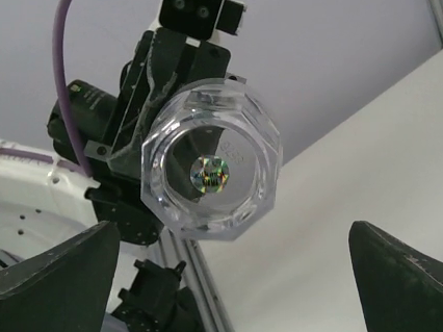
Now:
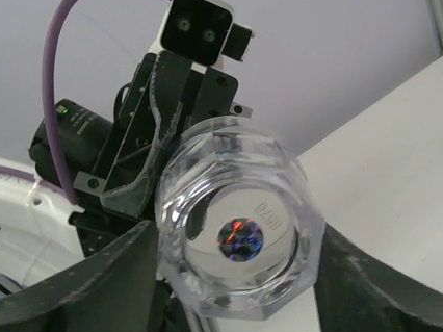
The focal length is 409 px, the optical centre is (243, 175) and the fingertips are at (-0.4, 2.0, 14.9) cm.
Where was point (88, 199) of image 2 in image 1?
[100, 169]
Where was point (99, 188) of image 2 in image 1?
[106, 155]
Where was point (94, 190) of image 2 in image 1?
[102, 157]
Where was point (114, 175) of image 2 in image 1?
[119, 141]
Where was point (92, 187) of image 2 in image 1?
[100, 154]
